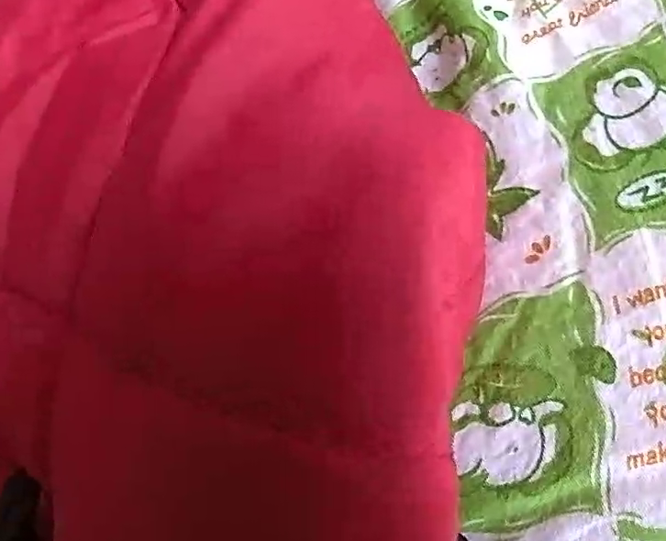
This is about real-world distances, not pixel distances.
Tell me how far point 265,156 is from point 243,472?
1.75 inches

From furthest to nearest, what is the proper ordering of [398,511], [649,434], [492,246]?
1. [492,246]
2. [649,434]
3. [398,511]

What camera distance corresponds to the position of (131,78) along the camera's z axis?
9.6 centimetres

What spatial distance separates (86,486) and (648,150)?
122 mm

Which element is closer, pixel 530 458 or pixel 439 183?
pixel 439 183

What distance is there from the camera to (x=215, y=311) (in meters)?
0.076

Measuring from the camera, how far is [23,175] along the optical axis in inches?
3.98

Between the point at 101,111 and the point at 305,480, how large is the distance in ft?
0.243

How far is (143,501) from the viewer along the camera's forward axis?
0.072 m

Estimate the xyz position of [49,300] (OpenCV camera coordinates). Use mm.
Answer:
(-52, 5, 94)

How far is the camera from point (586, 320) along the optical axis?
103 mm

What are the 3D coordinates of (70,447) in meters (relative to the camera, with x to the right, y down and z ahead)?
(-0.041, 0.028, 0.080)

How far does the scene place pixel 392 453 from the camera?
69 mm

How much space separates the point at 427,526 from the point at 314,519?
0.015m

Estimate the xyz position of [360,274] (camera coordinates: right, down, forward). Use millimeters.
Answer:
(4, 1, 72)

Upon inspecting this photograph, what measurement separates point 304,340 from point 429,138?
0.113 ft

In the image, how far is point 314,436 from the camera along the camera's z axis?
0.230ft

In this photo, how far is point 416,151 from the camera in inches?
3.09

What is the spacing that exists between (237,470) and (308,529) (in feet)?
0.041

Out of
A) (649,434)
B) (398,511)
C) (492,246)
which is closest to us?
(398,511)

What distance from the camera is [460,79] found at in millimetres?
139

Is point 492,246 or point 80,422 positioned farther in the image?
point 492,246
